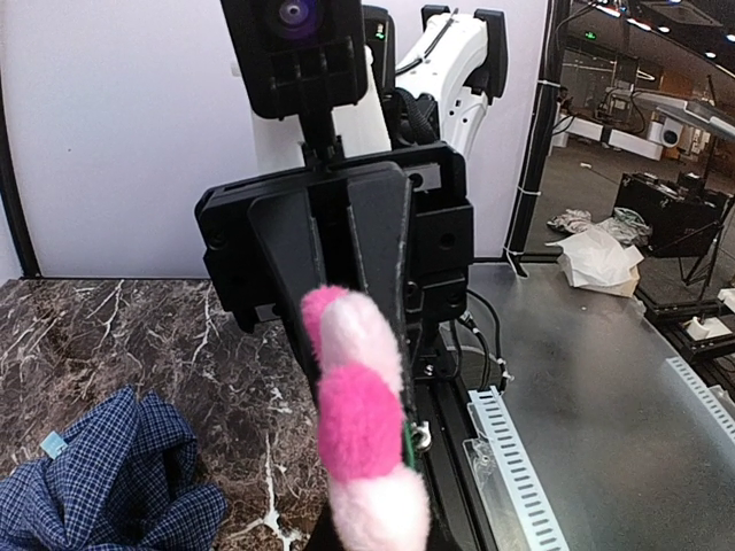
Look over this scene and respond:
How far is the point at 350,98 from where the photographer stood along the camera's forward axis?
0.11 metres

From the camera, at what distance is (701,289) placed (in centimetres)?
228.7

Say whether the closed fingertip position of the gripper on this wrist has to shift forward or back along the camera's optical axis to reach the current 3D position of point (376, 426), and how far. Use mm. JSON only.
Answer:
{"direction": "back", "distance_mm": 37}

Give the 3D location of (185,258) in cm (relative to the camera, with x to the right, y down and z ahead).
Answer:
(-33.2, -2.8, 69.0)

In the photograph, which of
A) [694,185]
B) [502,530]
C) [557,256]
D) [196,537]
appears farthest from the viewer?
[694,185]

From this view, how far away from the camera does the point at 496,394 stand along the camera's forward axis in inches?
17.88

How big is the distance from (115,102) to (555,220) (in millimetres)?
3265

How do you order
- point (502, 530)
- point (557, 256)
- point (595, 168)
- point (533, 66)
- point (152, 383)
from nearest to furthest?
1. point (502, 530)
2. point (152, 383)
3. point (533, 66)
4. point (557, 256)
5. point (595, 168)

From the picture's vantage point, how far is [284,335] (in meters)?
0.53

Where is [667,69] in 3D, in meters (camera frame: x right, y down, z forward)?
(4.171, -2.786, 3.742)

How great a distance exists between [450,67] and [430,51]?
0.03 m

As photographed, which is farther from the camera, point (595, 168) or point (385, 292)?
point (595, 168)

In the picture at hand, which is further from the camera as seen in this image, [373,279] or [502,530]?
[502,530]

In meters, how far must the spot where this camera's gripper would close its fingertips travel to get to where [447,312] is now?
0.08

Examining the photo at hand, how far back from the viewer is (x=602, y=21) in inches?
136.43

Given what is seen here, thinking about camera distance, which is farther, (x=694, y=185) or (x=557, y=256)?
(x=694, y=185)

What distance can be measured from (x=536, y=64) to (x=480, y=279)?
399 millimetres

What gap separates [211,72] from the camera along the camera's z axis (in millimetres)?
531

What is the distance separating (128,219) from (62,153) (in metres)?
0.19

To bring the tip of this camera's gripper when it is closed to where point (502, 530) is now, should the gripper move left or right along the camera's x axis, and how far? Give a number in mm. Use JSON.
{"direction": "right", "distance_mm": 127}

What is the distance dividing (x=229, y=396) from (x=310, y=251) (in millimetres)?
383

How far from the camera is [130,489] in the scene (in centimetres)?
26.6

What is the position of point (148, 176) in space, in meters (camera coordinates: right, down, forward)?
(-0.371, -0.169, 0.603)

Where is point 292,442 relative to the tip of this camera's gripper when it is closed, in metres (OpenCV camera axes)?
(-0.076, 0.122, 0.290)

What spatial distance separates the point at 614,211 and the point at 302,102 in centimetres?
388.9

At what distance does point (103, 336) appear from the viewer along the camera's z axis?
48.6 centimetres

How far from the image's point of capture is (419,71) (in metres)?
0.30
